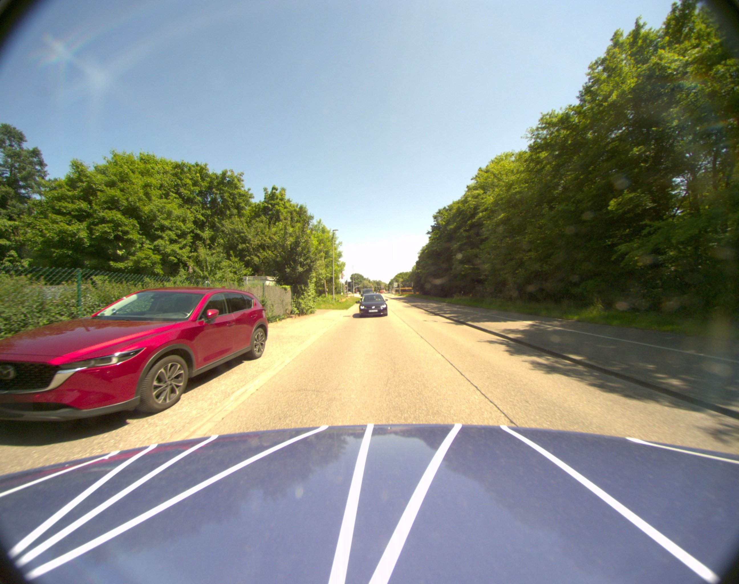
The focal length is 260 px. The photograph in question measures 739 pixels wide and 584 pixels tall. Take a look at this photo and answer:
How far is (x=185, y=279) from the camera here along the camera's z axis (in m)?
21.9

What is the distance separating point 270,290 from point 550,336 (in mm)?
11423

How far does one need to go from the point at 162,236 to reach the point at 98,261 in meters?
3.95

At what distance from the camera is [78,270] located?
17498mm

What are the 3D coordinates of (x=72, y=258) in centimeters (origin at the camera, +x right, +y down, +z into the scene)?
(-1892, -233, 1648)

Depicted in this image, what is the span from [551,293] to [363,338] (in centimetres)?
1591

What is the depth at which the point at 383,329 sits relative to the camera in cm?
1153

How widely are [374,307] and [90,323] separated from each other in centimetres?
1334

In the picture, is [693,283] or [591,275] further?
[591,275]

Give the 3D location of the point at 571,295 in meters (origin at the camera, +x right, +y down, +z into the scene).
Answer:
(13.41, 0.05, 17.35)

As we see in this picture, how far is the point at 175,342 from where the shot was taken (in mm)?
3675

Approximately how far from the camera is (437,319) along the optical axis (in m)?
16.2

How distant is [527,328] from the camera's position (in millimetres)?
10954

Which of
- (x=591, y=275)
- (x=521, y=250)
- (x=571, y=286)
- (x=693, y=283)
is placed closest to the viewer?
(x=693, y=283)

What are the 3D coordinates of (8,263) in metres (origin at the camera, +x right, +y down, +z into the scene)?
(-34.81, -3.06, 24.93)

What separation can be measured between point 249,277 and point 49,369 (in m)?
21.4

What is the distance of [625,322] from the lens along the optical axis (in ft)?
32.8

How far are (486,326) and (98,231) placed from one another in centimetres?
2347

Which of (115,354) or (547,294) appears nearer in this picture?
(115,354)

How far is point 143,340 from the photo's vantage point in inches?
135

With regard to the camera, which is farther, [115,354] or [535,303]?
[535,303]

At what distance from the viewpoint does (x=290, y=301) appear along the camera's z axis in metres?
14.7

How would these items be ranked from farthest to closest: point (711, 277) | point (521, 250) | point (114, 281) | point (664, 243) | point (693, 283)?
point (521, 250) → point (114, 281) → point (693, 283) → point (711, 277) → point (664, 243)
